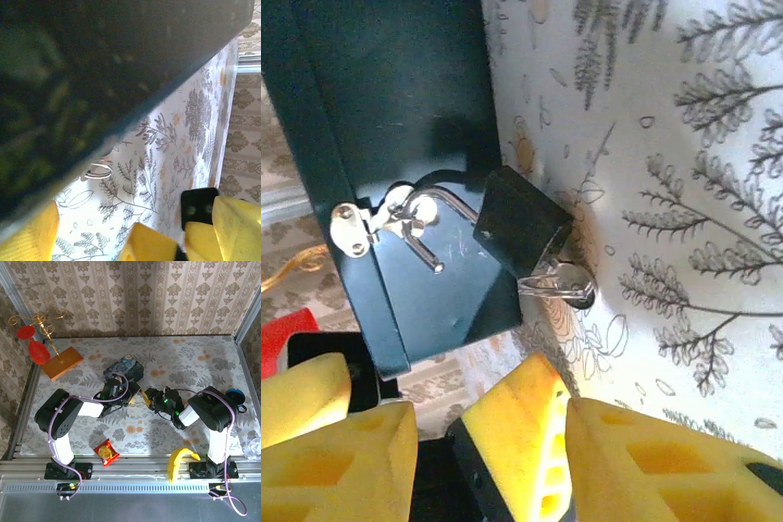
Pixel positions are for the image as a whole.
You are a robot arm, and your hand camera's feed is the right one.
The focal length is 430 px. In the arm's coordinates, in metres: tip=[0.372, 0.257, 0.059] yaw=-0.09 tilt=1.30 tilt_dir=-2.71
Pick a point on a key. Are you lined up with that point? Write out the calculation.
Key: at (570, 286)
Where the gripper would land if lowered straight down: (665, 359)
Error right in the image ≈ -0.036 m
Error up in the image ≈ -0.016 m, ignoring height (the point only appears above the landing spot because of the viewpoint)
Image right, in the arm's axes = (cos(yaw), sin(yaw)) = (cos(-0.09), sin(-0.09)) = (0.996, -0.090)
Image up, in the arm's axes = (-sin(yaw), cos(yaw)) = (0.090, 0.996)
Move = error right · image right + error up · image up = -0.036 · (0.996, -0.090) + (-0.016) · (0.090, 0.996) = (-0.037, -0.013) m
Goal = tip + move = (0.372, 0.257) + (-0.037, -0.013) = (0.335, 0.244) m
Length of the move = √((-0.037)² + (-0.013)²) = 0.039 m
Lined up (within 0.02 m)? 0.039 ≥ 0.02, so no
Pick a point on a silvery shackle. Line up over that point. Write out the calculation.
Silvery shackle: at (420, 247)
Where the gripper would land if lowered straight down: (665, 359)
Error right in the image ≈ -0.082 m
Error up in the image ≈ -0.036 m, ignoring height (the point only appears above the landing spot because of the viewpoint)
Image right, in the arm's axes = (cos(yaw), sin(yaw)) = (cos(-0.09), sin(-0.09)) = (0.996, -0.090)
Image up, in the arm's axes = (-sin(yaw), cos(yaw)) = (0.090, 0.996)
Move = error right · image right + error up · image up = -0.082 · (0.996, -0.090) + (-0.036) · (0.090, 0.996) = (-0.085, -0.028) m
Goal = tip + move = (0.372, 0.257) + (-0.085, -0.028) = (0.287, 0.229) m
Length of the move = √((-0.085)² + (-0.028)²) = 0.089 m
Lined up before the move (within 0.02 m)? 0.089 ≥ 0.02, so no
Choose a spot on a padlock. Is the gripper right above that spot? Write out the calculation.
Padlock: at (521, 224)
Where the gripper would land if lowered straight down: (665, 359)
Error right in the image ≈ -0.055 m
Error up in the image ≈ -0.004 m
Image right, in the arm's axes = (cos(yaw), sin(yaw)) = (cos(-0.09), sin(-0.09)) = (0.996, -0.090)
Image up, in the arm's axes = (-sin(yaw), cos(yaw)) = (0.090, 0.996)
Move = error right · image right + error up · image up = -0.055 · (0.996, -0.090) + (-0.004) · (0.090, 0.996) = (-0.055, 0.001) m
Goal = tip + move = (0.372, 0.257) + (-0.055, 0.001) = (0.317, 0.258) m
Length of the move = √((-0.055)² + 0.001²) = 0.055 m
Lined up (within 0.02 m)? 0.055 ≥ 0.02, so no
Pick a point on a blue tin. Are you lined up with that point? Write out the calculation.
Blue tin: at (395, 121)
Where the gripper would land if lowered straight down: (665, 359)
Error right in the image ≈ -0.106 m
Error up in the image ≈ 0.006 m
Image right, in the arm's axes = (cos(yaw), sin(yaw)) = (cos(-0.09), sin(-0.09)) = (0.996, -0.090)
Image up, in the arm's axes = (-sin(yaw), cos(yaw)) = (0.090, 0.996)
Move = error right · image right + error up · image up = -0.106 · (0.996, -0.090) + 0.006 · (0.090, 0.996) = (-0.105, 0.016) m
Goal = tip + move = (0.372, 0.257) + (-0.105, 0.016) = (0.267, 0.273) m
Length of the move = √((-0.105)² + 0.016²) = 0.106 m
Lined up (within 0.02 m)? 0.106 ≥ 0.02, so no
